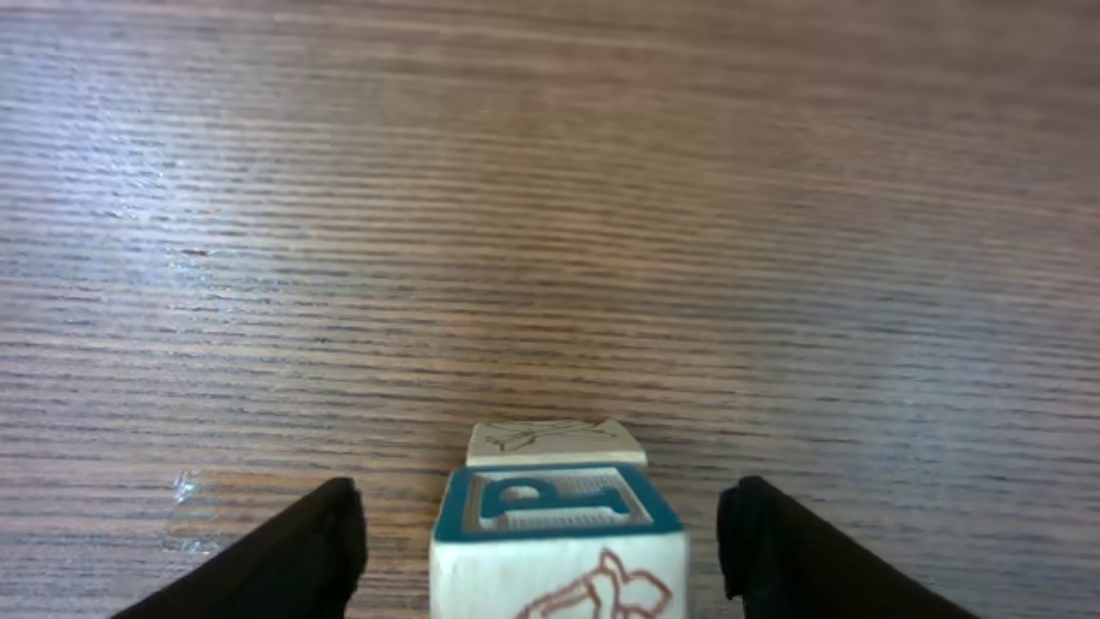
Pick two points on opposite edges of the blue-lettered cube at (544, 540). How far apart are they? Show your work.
Real size ≈ 2.9 cm
Edges: (432, 540), (688, 540)
Size in pixels = 688 - 432 = 256 px
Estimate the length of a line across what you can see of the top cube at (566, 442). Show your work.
Real size ≈ 3.1 cm
Edges: (470, 442), (636, 442)
Size in pixels = 636 - 470 = 166 px
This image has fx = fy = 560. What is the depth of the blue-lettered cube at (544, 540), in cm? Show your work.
Depth = focal length · real size / size in pixels = 560 · 2.9 / 256 = 6.3 cm
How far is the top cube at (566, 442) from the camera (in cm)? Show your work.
Depth = focal length · real size / size in pixels = 560 · 3.1 / 166 = 10.5 cm
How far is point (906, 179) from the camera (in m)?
0.127
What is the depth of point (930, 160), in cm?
12.7
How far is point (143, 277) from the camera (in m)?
0.115
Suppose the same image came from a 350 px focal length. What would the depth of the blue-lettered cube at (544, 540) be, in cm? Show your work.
Depth = focal length · real size / size in pixels = 350 · 2.9 / 256 = 4.0 cm
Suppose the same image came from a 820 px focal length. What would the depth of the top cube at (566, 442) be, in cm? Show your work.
Depth = focal length · real size / size in pixels = 820 · 3.1 / 166 = 15.3 cm
